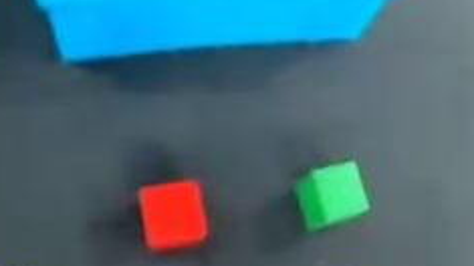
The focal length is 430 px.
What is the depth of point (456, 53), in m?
0.322
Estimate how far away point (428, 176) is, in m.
0.271
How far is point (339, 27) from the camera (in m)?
0.287
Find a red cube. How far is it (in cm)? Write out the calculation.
Pixel: (174, 218)
Edges: (168, 185), (179, 248)
Span in pixels = √((179 − 168)² + (248 − 185)²) = 64 px
Real span ≈ 3.3 cm
Depth = focal length × real span ÷ span in pixels = 430 × 3.3 ÷ 64 = 22.2 cm
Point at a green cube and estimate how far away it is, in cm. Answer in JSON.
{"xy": [331, 194], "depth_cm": 22.8}
